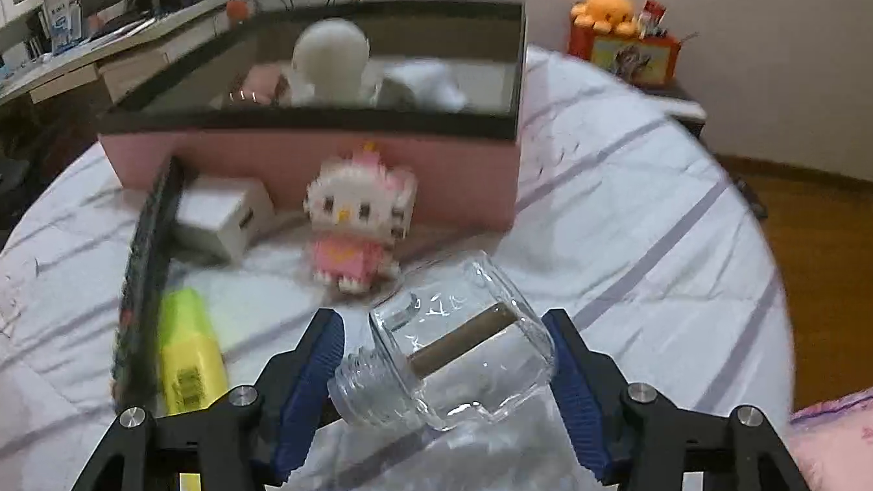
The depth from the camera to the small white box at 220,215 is 166 mm.
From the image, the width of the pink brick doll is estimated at 43 mm.
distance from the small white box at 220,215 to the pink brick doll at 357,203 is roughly 72 mm
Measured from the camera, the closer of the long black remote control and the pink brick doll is the long black remote control.
